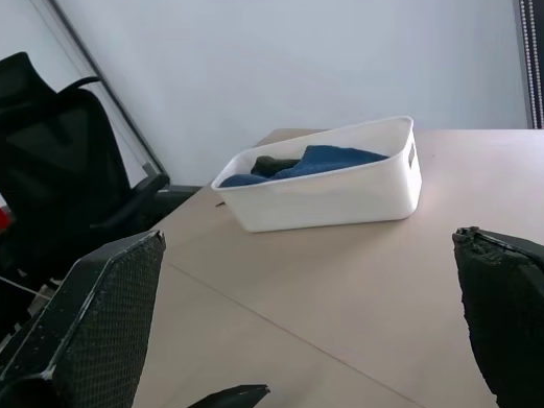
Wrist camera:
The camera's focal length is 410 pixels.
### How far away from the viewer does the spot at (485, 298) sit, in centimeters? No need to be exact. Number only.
8

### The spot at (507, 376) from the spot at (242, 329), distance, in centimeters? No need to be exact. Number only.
38

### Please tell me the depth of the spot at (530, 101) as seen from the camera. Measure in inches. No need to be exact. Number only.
26

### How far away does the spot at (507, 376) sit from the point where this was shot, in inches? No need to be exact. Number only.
3

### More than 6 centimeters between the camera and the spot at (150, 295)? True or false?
True.

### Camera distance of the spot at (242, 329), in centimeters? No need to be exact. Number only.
44

